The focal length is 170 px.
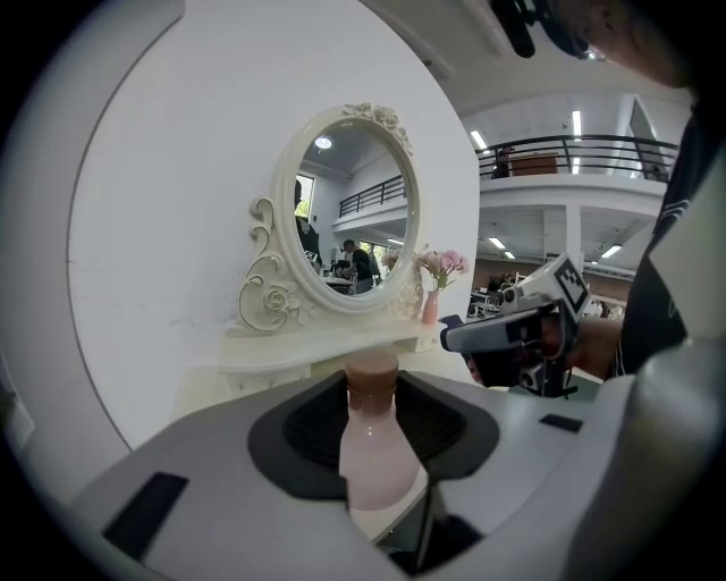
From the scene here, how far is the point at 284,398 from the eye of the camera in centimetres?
6.5

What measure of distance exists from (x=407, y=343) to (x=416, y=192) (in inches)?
22.58

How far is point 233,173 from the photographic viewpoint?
0.277 m

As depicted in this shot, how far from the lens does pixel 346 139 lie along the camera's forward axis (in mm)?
419

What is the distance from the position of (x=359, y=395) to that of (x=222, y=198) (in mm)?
443

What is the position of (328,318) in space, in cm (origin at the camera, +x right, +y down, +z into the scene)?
(-10.6, 8.1, 48.2)

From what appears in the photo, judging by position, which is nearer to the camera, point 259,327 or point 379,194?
point 259,327

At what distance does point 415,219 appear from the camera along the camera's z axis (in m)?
0.625

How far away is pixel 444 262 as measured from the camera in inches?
21.46

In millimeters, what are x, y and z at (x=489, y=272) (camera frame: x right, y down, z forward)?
(4597, -638, 5515)

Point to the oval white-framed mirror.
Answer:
(353,210)

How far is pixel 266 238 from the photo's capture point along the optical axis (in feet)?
1.118

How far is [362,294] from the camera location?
55.6 cm

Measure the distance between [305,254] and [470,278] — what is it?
1.153 m

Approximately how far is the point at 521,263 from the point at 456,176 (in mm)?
6337

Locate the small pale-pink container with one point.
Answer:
(374, 454)

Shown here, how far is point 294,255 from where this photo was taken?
37.8 cm

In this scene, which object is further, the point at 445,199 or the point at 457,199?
the point at 457,199

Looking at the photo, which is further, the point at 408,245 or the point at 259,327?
the point at 408,245
